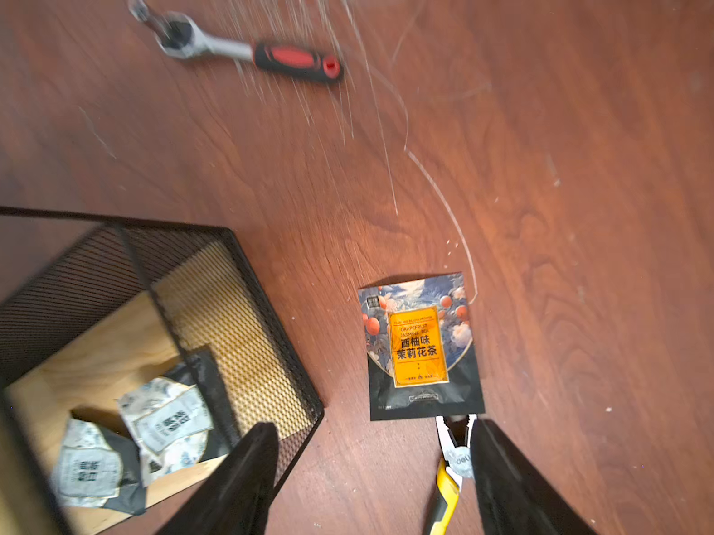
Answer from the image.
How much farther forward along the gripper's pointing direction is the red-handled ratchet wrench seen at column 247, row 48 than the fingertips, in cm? About 20.3 centimeters.
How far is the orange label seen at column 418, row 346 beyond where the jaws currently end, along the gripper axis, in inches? About 4.1 inches.
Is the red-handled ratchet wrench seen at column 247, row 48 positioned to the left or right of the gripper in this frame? Left.
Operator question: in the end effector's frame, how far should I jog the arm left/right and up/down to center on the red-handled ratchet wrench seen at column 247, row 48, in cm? 9.9 centimeters to the left, 12.3 centimeters up.
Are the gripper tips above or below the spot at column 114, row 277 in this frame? Below.
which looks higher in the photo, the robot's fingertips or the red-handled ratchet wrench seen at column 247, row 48 The red-handled ratchet wrench seen at column 247, row 48.
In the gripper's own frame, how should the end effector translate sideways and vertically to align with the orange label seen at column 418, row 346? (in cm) 2.6 centimeters to the right, 5.2 centimeters down.
